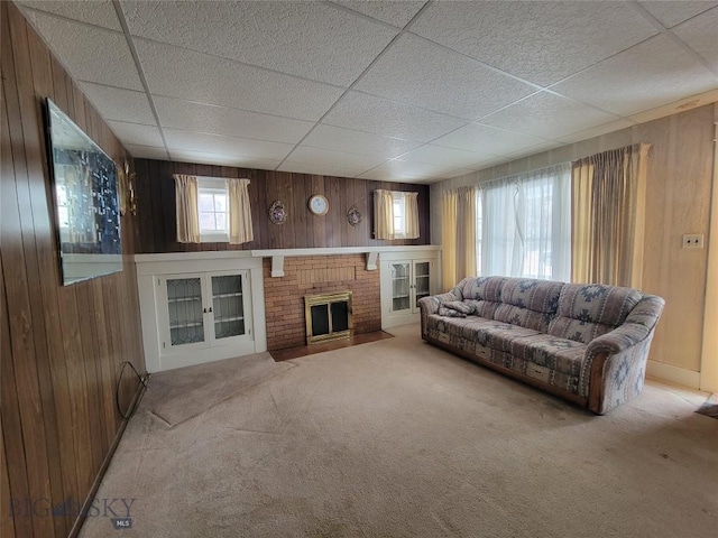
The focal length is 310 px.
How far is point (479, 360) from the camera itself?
3.28m

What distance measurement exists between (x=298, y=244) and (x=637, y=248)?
3807mm

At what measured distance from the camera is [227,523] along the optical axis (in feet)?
4.88

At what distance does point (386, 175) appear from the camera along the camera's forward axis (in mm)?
4641

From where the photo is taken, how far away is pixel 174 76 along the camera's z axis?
1829mm

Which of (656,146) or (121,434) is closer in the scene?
(121,434)

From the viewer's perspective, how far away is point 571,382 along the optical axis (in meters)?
2.44

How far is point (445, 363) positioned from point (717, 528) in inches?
83.5

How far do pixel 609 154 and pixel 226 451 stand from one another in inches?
166

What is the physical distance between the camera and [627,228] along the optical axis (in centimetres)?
295

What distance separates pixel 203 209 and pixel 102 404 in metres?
2.50

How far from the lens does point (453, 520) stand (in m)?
1.47

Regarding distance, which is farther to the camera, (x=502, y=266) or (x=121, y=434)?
(x=502, y=266)

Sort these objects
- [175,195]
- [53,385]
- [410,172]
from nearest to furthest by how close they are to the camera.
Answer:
[53,385]
[175,195]
[410,172]

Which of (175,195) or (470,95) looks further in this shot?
(175,195)

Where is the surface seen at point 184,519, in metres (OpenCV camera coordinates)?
(-0.86, 1.24, 1.52)

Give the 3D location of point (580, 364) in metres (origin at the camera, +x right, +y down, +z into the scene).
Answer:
(1.72, 0.74, 2.38)

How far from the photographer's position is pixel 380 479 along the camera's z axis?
1.74m

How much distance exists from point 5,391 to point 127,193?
239cm

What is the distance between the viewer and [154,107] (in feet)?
7.28

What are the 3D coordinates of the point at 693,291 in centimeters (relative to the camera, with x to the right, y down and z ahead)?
(288, 20, 265)

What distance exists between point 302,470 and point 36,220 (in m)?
1.83

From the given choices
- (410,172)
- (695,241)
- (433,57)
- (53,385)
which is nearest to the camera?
(53,385)
